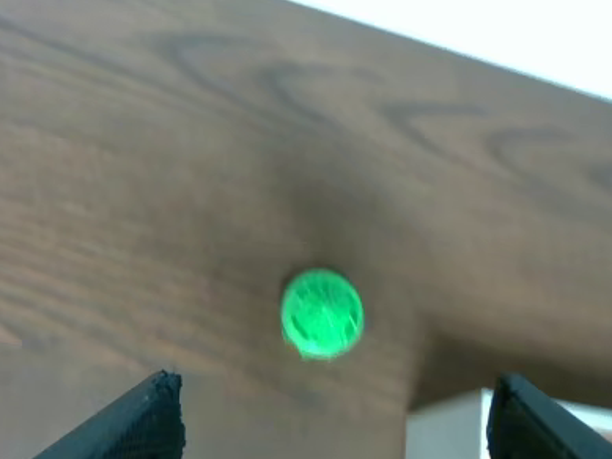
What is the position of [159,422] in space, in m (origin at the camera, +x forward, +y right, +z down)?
(0.091, -0.026, 0.034)

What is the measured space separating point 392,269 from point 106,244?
0.645 ft

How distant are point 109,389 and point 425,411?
7.69 inches

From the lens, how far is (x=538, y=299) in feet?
1.265

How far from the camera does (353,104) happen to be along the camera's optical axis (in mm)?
431

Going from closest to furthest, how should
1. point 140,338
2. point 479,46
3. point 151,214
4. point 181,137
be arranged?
point 140,338, point 151,214, point 181,137, point 479,46

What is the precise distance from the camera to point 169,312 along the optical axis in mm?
327

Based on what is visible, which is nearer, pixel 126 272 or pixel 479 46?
pixel 126 272

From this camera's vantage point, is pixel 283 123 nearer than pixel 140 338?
No

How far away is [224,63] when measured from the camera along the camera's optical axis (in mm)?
422

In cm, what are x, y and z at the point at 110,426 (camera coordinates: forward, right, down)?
(7.6, -2.8, 2.9)

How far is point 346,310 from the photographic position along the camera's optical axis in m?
0.323

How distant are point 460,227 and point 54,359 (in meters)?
0.295

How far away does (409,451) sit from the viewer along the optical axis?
1.001 ft

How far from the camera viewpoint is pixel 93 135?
0.370 metres

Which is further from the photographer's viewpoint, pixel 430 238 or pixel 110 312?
pixel 430 238

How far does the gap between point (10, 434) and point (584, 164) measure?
1.584 feet

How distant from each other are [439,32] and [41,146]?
0.348m

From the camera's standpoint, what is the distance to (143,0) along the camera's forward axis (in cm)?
43.4

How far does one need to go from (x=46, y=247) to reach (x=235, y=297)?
0.122 metres

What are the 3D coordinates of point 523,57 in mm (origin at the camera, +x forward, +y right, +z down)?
(470, 205, -163)

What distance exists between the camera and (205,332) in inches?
12.83

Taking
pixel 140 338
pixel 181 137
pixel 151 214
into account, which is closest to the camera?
pixel 140 338
